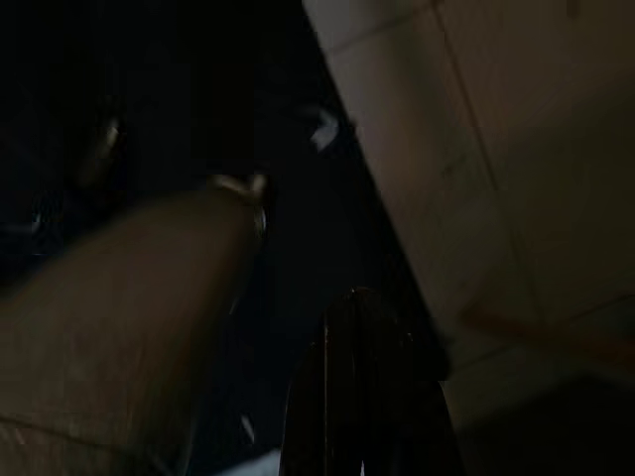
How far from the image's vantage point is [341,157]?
60.9 cm

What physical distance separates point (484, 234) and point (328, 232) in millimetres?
253

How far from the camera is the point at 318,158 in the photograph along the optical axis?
608mm

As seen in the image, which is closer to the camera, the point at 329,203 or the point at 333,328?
the point at 333,328

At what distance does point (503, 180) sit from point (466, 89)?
0.153m

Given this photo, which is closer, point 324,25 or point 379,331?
point 379,331

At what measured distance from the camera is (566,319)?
722 millimetres

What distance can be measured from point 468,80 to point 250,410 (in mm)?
640

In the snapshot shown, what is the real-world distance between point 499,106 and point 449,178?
130mm

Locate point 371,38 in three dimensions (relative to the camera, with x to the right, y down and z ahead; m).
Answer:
(0.078, -0.282, 0.579)

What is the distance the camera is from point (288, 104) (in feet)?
1.942

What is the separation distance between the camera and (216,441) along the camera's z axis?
0.704 metres

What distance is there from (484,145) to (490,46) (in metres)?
0.143

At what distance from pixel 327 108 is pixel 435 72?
0.550 feet

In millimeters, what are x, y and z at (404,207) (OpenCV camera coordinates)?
(135, -40, 629)

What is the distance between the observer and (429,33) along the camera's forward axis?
1.913 feet

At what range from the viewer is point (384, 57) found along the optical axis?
586 mm

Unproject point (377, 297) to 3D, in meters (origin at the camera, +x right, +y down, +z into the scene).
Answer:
(0.014, 0.015, 0.093)

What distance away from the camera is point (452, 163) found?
621 millimetres

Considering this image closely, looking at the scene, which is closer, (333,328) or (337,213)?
(333,328)

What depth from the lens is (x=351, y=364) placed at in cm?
7.5
